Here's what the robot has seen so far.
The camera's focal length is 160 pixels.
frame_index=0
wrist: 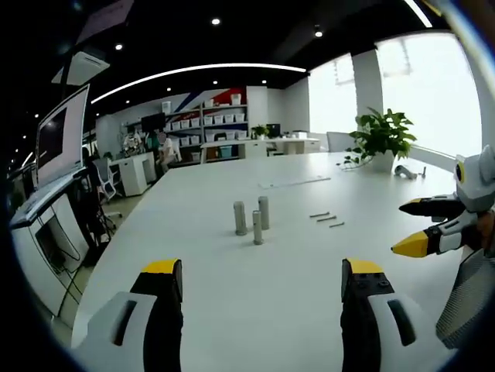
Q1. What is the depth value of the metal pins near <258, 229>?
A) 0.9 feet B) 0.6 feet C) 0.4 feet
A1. A)

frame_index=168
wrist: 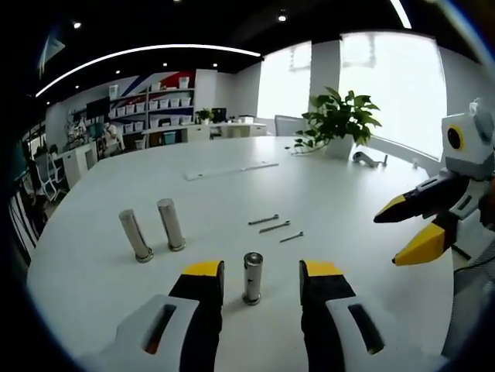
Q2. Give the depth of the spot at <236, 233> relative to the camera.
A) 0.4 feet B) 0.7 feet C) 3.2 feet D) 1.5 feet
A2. B)

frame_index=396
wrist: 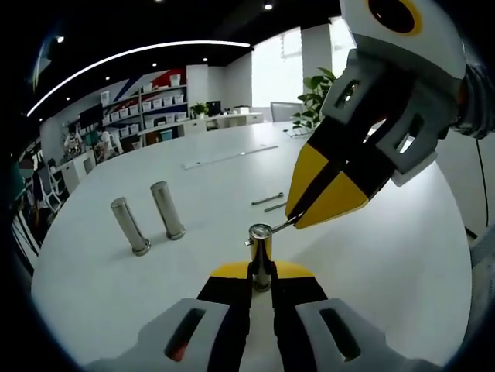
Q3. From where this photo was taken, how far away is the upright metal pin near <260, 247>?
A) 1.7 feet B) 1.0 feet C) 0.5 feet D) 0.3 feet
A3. D)

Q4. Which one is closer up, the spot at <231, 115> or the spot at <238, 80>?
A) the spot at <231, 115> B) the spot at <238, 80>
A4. A)

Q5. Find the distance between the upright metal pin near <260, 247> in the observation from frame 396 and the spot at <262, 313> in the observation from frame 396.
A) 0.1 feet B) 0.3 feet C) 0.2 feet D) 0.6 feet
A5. C)

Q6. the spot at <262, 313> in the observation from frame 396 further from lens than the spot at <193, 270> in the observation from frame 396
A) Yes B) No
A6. B)

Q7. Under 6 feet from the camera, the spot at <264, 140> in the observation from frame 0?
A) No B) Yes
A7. A)

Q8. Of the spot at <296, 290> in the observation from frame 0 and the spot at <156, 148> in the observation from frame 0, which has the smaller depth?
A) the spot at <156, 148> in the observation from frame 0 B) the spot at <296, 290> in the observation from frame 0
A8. B)

